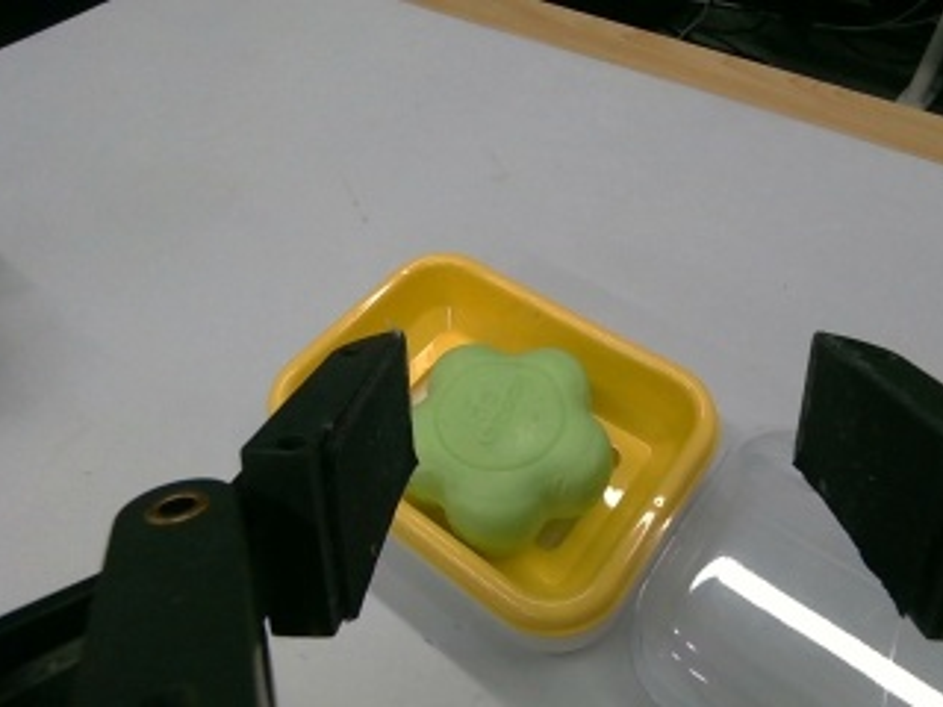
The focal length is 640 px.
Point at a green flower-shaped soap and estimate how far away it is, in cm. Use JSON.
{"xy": [514, 449], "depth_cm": 17.8}
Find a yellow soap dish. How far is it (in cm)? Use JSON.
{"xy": [667, 425], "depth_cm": 21.1}
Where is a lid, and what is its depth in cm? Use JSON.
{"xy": [770, 625], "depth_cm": 19.0}
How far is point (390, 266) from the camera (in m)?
0.290
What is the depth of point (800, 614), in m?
0.192
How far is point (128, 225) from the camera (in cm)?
31.6
